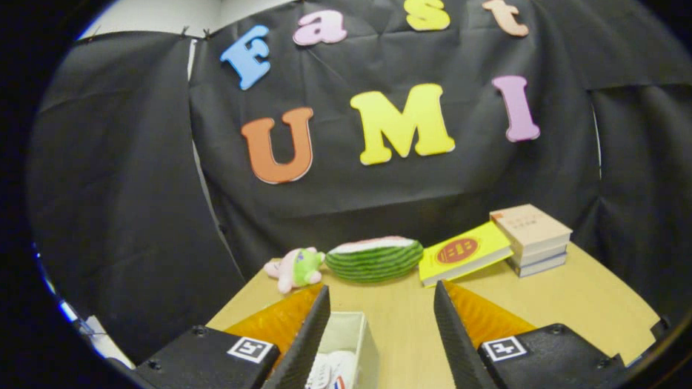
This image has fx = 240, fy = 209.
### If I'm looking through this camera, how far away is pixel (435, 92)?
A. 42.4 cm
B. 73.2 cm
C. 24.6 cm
B. 73.2 cm

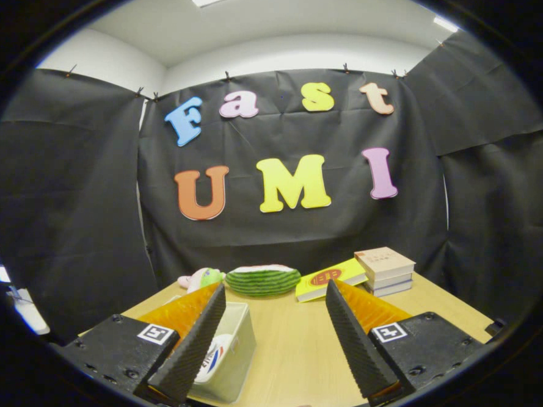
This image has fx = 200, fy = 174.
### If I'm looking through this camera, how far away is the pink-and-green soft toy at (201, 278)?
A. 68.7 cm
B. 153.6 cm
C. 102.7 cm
A. 68.7 cm

